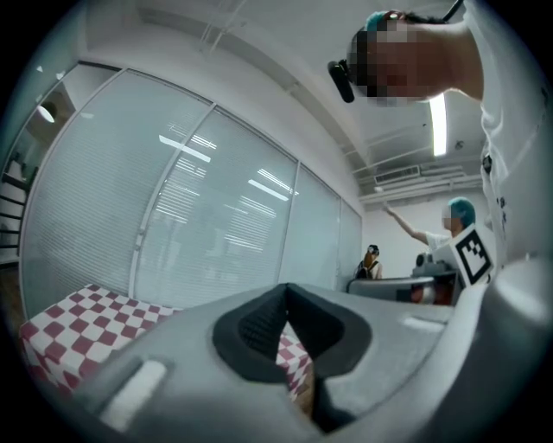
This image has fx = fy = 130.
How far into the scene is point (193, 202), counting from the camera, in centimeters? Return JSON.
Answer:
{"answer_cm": 84.2}
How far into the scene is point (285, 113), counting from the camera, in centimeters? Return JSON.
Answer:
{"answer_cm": 157.8}
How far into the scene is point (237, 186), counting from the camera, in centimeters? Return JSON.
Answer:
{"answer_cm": 107.6}
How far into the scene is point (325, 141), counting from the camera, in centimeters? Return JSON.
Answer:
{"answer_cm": 215.8}
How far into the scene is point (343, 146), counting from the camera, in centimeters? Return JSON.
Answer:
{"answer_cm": 247.0}
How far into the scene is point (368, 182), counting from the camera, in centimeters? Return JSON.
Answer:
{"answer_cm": 292.4}
